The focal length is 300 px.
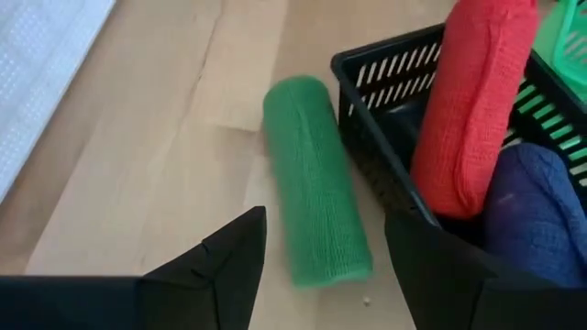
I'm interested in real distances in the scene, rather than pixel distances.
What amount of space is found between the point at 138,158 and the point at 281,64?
10.8cm

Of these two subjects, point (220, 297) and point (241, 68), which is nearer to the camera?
point (220, 297)

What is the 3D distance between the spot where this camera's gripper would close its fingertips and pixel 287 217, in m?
0.045

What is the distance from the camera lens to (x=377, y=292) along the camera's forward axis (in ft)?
0.502

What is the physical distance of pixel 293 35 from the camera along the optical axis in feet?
0.701

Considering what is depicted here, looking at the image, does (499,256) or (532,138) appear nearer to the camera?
(499,256)

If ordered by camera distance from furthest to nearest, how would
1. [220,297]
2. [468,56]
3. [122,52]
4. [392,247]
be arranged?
1. [122,52]
2. [468,56]
3. [392,247]
4. [220,297]

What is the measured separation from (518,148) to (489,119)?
0.031 meters

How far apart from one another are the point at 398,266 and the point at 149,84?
0.570 ft

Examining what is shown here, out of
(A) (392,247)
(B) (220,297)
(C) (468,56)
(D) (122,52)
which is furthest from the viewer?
(D) (122,52)

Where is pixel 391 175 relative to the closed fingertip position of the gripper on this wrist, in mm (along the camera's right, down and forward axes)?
(34, -16, 27)

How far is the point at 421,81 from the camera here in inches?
7.41

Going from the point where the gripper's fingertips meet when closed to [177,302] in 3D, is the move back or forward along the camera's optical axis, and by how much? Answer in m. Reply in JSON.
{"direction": "back", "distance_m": 0.065}

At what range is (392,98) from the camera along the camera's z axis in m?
0.188

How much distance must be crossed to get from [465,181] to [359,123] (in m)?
0.057

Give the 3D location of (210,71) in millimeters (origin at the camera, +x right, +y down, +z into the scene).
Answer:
(-56, -63, 193)

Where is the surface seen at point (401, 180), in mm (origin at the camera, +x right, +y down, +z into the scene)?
(46, 5, 129)

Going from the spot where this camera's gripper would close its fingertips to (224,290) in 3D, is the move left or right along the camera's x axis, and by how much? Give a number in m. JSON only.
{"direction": "left", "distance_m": 0.026}

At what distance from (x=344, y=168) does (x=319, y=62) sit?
3.52 inches

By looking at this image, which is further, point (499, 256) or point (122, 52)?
point (122, 52)

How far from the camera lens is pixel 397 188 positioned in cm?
13.7

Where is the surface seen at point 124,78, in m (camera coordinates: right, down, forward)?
(-0.107, -0.056, 0.183)

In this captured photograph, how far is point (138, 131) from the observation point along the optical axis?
0.561ft

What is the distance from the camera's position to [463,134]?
14.0cm

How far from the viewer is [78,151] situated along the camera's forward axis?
0.162 m

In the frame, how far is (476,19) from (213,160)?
0.150 metres

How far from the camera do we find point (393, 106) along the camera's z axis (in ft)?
0.641
